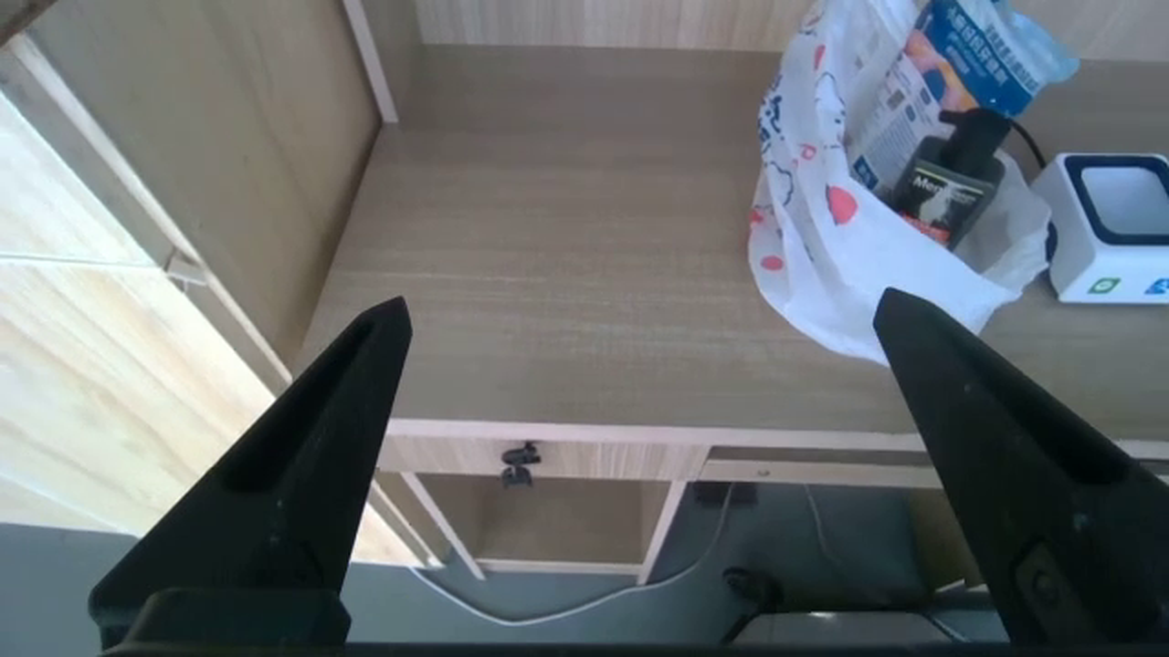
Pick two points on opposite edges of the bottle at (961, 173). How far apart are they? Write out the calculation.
Physical size ≈ 6.2 cm
Edges: (917, 148), (994, 193)
Size in pixels = √((994 − 917)² + (193 − 148)²) = 89 px
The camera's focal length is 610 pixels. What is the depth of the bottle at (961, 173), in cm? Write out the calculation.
Depth = focal length × physical size ÷ size in pixels = 610 × 6.2 ÷ 89 = 42.5 cm
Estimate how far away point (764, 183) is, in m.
0.496
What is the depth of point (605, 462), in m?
0.502
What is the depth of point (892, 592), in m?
1.014
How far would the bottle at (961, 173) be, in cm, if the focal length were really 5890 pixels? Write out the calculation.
Depth = focal length × physical size ÷ size in pixels = 5890 × 6.2 ÷ 89 = 410.3 cm
